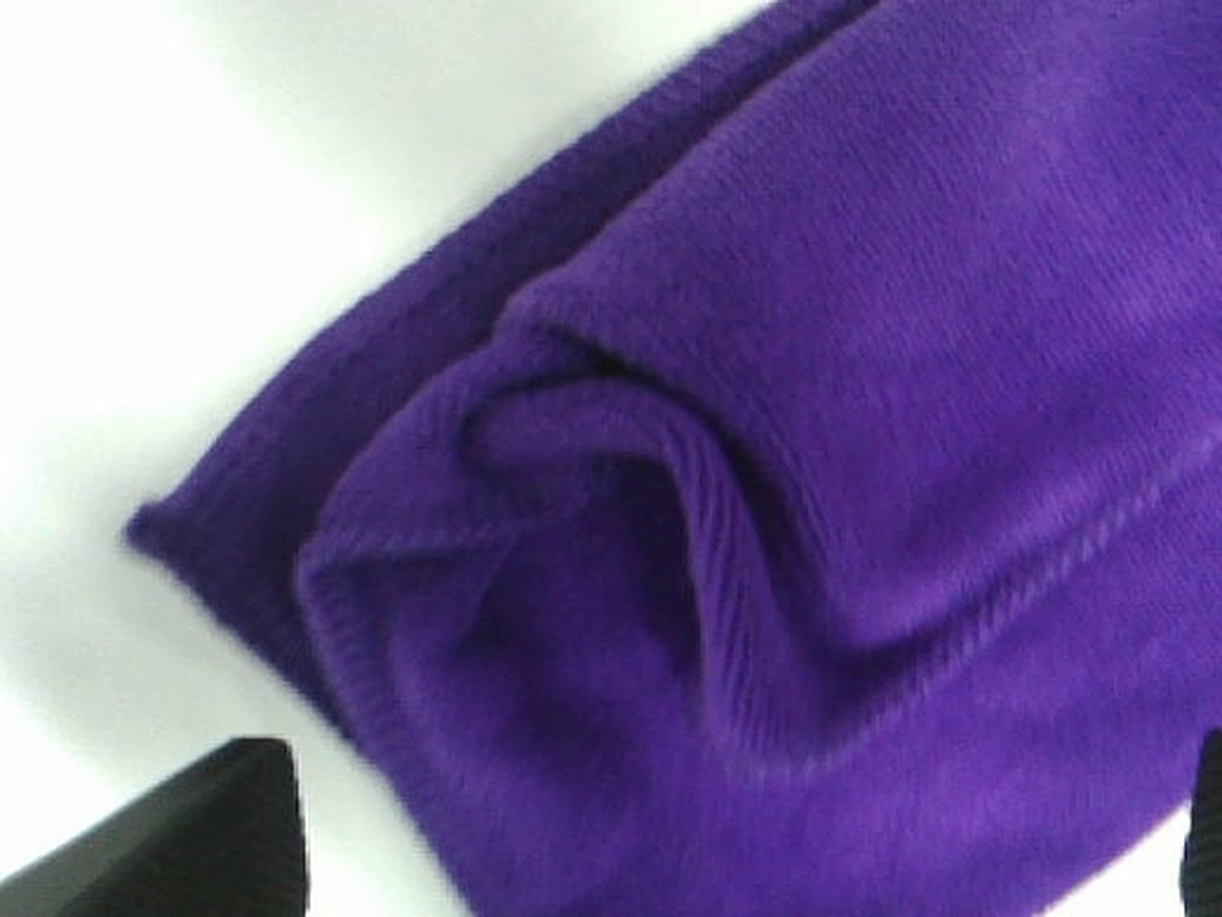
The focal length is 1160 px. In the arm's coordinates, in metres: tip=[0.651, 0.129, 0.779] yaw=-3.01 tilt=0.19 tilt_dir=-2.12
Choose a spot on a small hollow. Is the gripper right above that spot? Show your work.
Small hollow: at (626, 506)
Where the gripper would land: (700, 656)
Offset right in the picture ~ -0.011 m
Offset up in the picture ~ 0.020 m
Picture right, in the arm's axes = (cos(yaw), sin(yaw)) = (cos(-3.01), sin(-3.01)) = (-0.991, -0.131)
Picture up, in the arm's axes = (-sin(yaw), cos(yaw)) = (0.131, -0.991)
Move = offset right * picture right + offset up * picture up = -0.011 * (-0.991, -0.131) + 0.020 * (0.131, -0.991) = (0.014, -0.018) m
Target = tip + move = (0.651, 0.129) + (0.014, -0.018) = (0.665, 0.111) m
Distance to move = sqrt(0.014**2 + (-0.018)**2) = 0.023 m
Lined up (within 0.02 m)? 0.023 >= 0.02, so no
